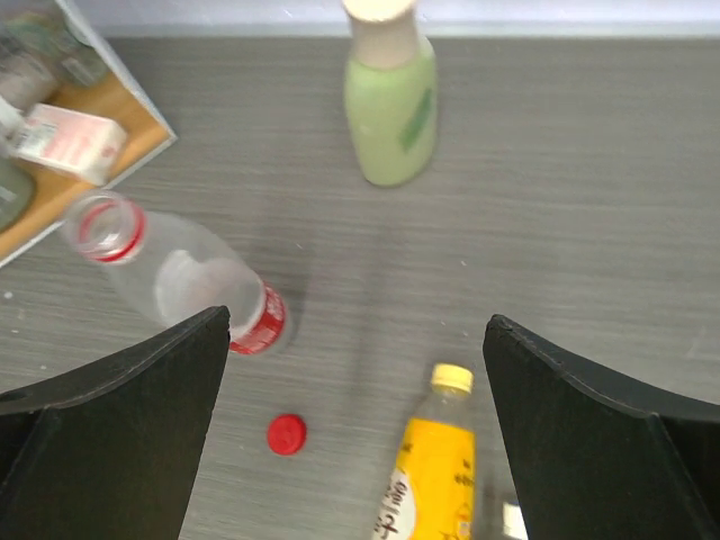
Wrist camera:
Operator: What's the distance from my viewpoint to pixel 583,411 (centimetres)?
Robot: 8.2 centimetres, roughly.
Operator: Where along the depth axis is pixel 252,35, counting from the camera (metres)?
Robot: Its depth is about 0.530 metres.
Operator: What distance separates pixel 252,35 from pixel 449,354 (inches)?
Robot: Just about 17.4 inches.
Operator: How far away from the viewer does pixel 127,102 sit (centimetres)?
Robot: Pixel 127,102 sits about 50.2 centimetres away.
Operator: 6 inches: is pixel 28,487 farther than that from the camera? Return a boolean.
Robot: False
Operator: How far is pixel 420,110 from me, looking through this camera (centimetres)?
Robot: Estimated at 34.5 centimetres.
